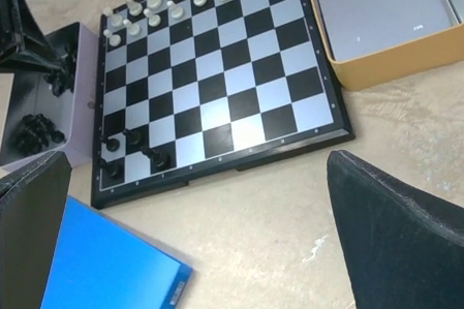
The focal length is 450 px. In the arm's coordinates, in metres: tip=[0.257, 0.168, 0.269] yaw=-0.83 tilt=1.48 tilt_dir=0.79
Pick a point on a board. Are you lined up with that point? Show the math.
Board: at (219, 85)
Going straight down, the gripper lands at: (356, 294)
Error right in the image ≈ -0.098 m
Error up in the image ≈ 0.213 m
Image right, in the arm's axes = (cos(yaw), sin(yaw)) = (cos(-0.83), sin(-0.83)) = (0.675, -0.738)
Image up, in the arm's axes = (-sin(yaw), cos(yaw)) = (0.738, 0.675)
Move = error right × image right + error up × image up = -0.098 × (0.675, -0.738) + 0.213 × (0.738, 0.675) = (0.091, 0.216) m
Goal = tip + move = (0.257, 0.168) + (0.091, 0.216) = (0.348, 0.384) m
Length of the move = √(0.091² + 0.216²) = 0.234 m
Lined up (within 0.02 m)? 0.234 ≥ 0.02, so no
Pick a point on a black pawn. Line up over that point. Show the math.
Black pawn: at (158, 157)
Going straight down, the gripper lands at: (356, 294)
Error right in the image ≈ -0.170 m
Error up in the image ≈ 0.145 m
Image right, in the arm's axes = (cos(yaw), sin(yaw)) = (cos(-0.83), sin(-0.83)) = (0.675, -0.738)
Image up, in the arm's axes = (-sin(yaw), cos(yaw)) = (0.738, 0.675)
Move = error right × image right + error up × image up = -0.170 × (0.675, -0.738) + 0.145 × (0.738, 0.675) = (-0.008, 0.223) m
Goal = tip + move = (0.257, 0.168) + (-0.008, 0.223) = (0.249, 0.391) m
Length of the move = √((-0.008)² + 0.223²) = 0.223 m
Lined up before moving (within 0.02 m)? 0.223 ≥ 0.02, so no
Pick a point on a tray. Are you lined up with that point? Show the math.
Tray: at (392, 8)
Going straight down, the gripper lands at: (356, 294)
Error right in the image ≈ 0.083 m
Error up in the image ≈ 0.254 m
Image right, in the arm's axes = (cos(yaw), sin(yaw)) = (cos(-0.83), sin(-0.83)) = (0.675, -0.738)
Image up, in the arm's axes = (-sin(yaw), cos(yaw)) = (0.738, 0.675)
Move = error right × image right + error up × image up = 0.083 × (0.675, -0.738) + 0.254 × (0.738, 0.675) = (0.243, 0.110) m
Goal = tip + move = (0.257, 0.168) + (0.243, 0.110) = (0.500, 0.278) m
Length of the move = √(0.243² + 0.110²) = 0.267 m
Lined up (within 0.02 m)? 0.267 ≥ 0.02, so no
